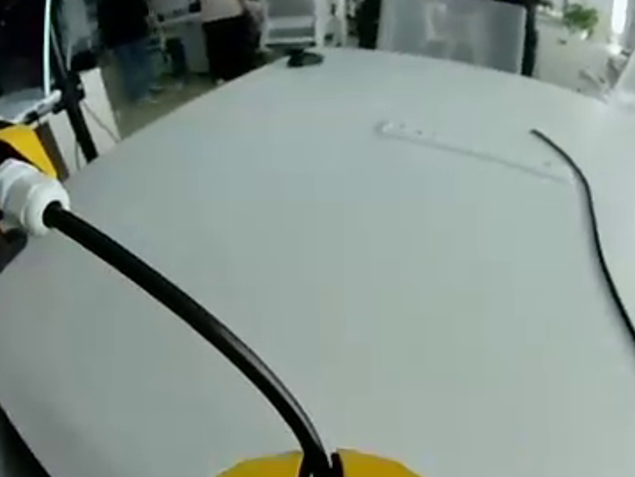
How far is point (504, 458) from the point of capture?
187mm

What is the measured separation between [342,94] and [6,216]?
27.44 inches

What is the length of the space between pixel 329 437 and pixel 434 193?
0.982ft

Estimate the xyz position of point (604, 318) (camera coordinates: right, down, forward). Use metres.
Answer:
(0.260, 0.066, 0.260)

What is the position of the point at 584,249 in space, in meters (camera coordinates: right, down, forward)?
(0.289, 0.006, 0.330)

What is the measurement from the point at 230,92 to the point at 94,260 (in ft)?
1.807

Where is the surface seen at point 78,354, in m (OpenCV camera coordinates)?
(-0.210, 0.097, 0.268)

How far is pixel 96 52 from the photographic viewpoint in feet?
12.659

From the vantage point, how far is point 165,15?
3893 millimetres

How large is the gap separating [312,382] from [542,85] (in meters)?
0.995

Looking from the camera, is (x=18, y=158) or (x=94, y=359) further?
(x=94, y=359)

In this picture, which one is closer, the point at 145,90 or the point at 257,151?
the point at 257,151

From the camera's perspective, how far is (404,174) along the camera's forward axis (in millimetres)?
455

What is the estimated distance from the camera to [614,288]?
0.919ft

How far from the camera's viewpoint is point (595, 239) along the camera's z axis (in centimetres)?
34.3

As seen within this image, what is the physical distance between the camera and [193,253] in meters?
0.361

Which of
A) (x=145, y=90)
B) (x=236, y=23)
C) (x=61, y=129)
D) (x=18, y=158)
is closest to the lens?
(x=18, y=158)

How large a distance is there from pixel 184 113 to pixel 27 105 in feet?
1.066

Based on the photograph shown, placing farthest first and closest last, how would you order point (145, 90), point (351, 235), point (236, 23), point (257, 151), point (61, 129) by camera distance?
point (145, 90), point (236, 23), point (61, 129), point (257, 151), point (351, 235)

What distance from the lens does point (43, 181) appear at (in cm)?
9.1

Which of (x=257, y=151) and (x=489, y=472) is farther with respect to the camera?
(x=257, y=151)

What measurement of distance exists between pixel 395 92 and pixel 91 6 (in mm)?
5038

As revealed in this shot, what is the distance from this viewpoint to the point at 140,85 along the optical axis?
3813 mm
